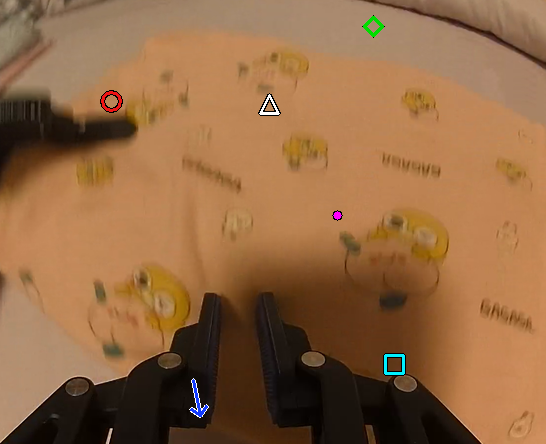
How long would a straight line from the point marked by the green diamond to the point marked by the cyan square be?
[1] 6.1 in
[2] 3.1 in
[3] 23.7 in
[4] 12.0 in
[4] 12.0 in
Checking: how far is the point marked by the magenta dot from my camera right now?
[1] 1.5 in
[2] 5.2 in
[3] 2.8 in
[2] 5.2 in
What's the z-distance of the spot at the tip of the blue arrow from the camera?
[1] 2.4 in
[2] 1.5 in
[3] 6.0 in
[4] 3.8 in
[1] 2.4 in
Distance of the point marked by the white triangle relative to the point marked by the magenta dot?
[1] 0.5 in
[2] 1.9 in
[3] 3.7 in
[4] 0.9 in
[3] 3.7 in
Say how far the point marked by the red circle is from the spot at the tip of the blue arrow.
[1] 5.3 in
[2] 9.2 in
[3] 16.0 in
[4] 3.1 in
[2] 9.2 in
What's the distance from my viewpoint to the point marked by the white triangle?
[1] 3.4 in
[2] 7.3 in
[2] 7.3 in
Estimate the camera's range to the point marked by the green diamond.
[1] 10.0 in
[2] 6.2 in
[1] 10.0 in
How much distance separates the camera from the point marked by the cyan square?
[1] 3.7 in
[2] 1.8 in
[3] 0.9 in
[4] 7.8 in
[1] 3.7 in
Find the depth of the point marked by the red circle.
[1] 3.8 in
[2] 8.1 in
[2] 8.1 in
